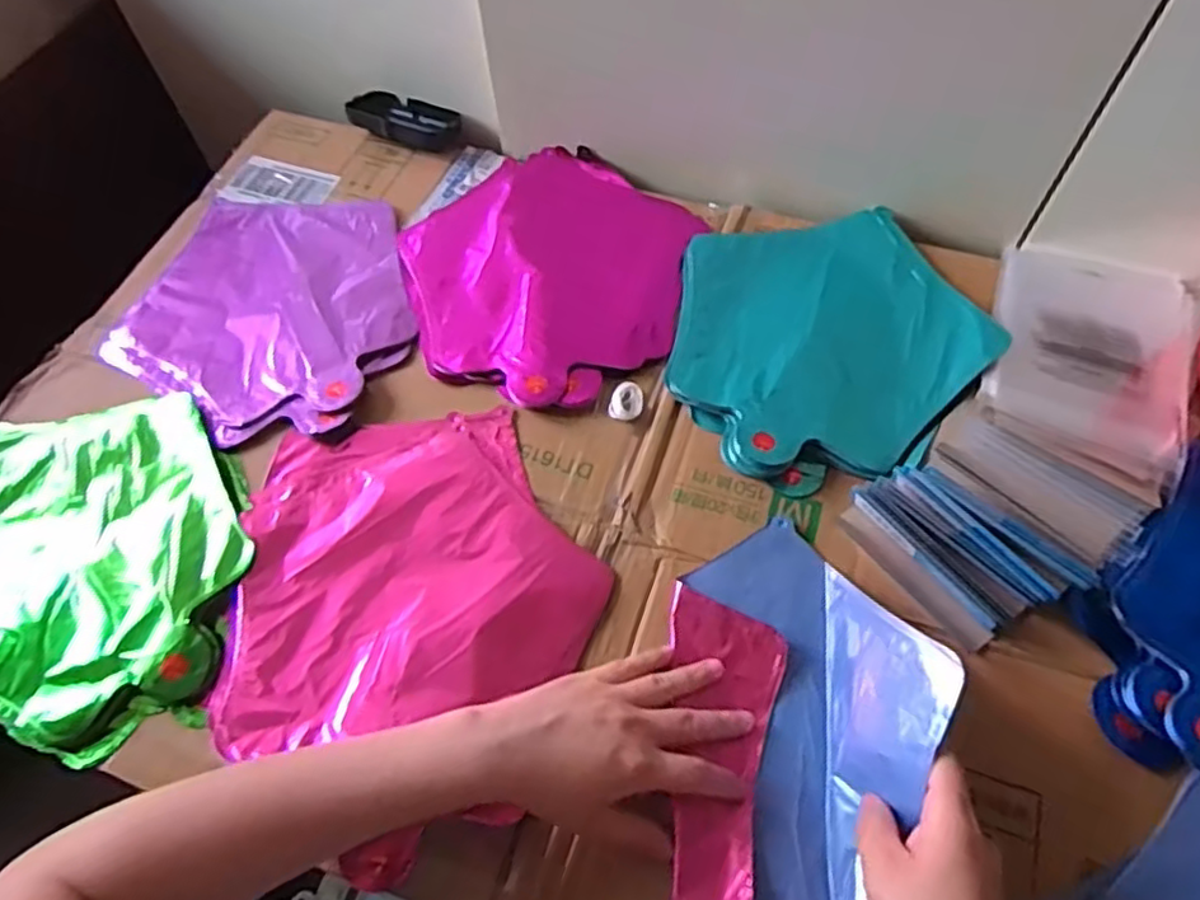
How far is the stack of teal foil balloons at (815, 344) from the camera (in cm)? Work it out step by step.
Edge pixels: (671, 347), (1008, 347)
Real size ≈ 25.1 cm
Apparent size = 1008 − 671 = 337 px
Focal length ≈ 780 px
Depth = focal length × real size / apparent size = 780 × 25.1 / 337 = 58.1 cm
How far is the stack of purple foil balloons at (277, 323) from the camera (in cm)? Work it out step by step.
Edge pixels: (101, 342), (415, 340)
Real size ≈ 25.4 cm
Apparent size = √((415 − 101)² + (342 − 340)²) = 314 px
Depth = focal length × real size / apparent size = 780 × 25.4 / 314 = 63.1 cm
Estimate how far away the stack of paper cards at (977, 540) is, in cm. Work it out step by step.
Edge pixels: (956, 645), (1127, 478)
Real size ≈ 15.2 cm
Apparent size = √((1127 − 956)² + (645 − 478)²) = 239 px
Depth = focal length × real size / apparent size = 780 × 15.2 / 239 = 49.6 cm
